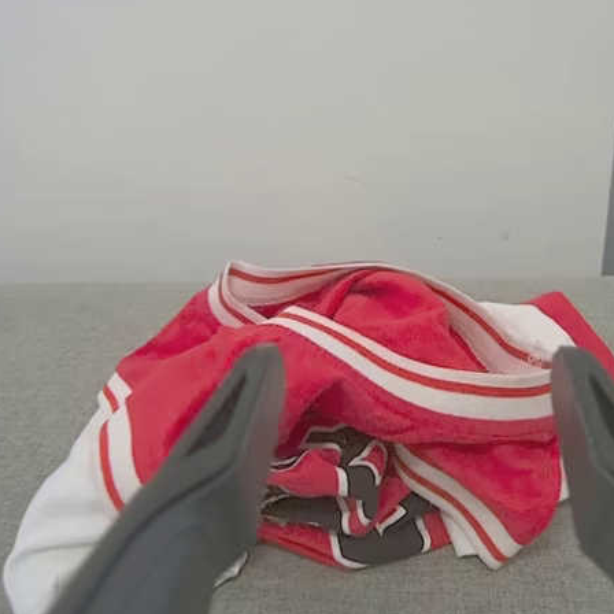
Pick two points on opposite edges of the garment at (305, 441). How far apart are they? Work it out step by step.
Actual span ≈ 12.2 cm
Edges: (279, 270), (324, 563)
Span in the image = √((324 - 279)² + (563 - 270)²) = 296 px
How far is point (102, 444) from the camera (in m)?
0.248
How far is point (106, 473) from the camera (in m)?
0.238
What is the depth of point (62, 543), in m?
0.234
